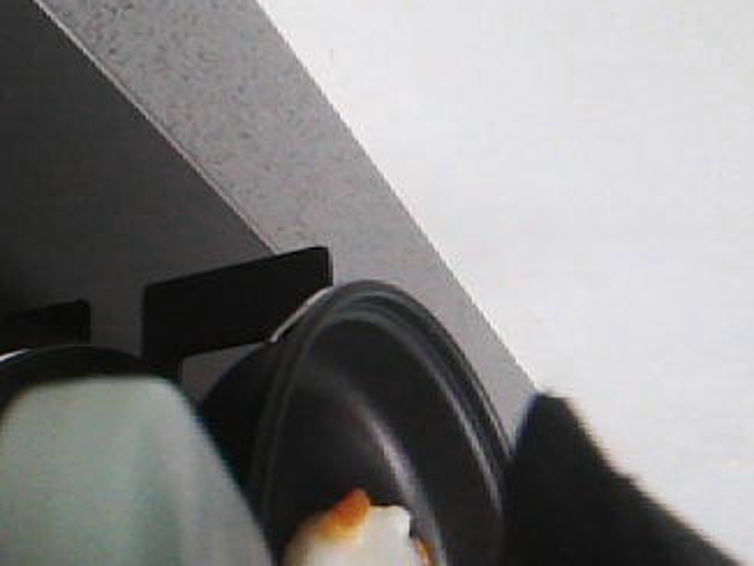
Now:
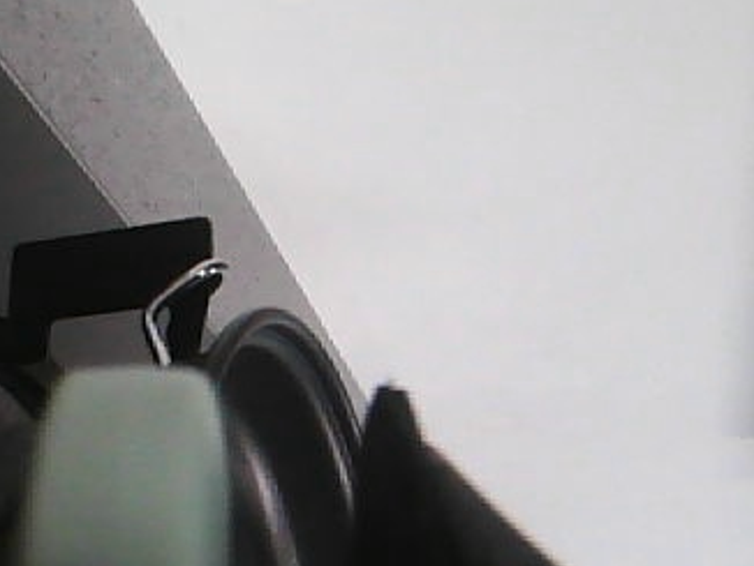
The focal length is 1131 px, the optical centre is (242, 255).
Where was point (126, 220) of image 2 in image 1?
[276, 252]
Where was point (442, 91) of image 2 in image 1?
[610, 98]
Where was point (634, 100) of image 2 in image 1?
out of view
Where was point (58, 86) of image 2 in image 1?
[204, 125]
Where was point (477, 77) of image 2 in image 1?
[646, 81]
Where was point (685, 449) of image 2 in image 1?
out of view
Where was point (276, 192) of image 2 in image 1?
[444, 215]
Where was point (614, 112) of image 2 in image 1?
out of view
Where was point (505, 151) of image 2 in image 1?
[686, 156]
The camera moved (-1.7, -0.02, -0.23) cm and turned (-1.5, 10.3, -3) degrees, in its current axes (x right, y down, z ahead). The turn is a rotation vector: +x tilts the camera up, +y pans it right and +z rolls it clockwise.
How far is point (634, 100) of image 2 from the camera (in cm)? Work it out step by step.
In image 1: out of view, so can't triangulate
Depth ≈ 47.8 cm
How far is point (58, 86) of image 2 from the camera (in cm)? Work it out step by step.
In image 1: (204, 125)
Lens distortion: small
Corrected for the turn = (204, 125) rotated by (1.5, -10.3, 3) degrees = (4, 84)
Shift in x = 4 - 58 = -54 px
Pixels from centre = 4 - 242 = -238 px
Depth = (focal length * move right - pixels from centre * move ahead) / shift = (1131 * (-1.7) - (-238) * (-0.23)) / (-54) = (-1922.7 - 54.74) / (-54) = -1977.44 / (-54) = 36.6 cm
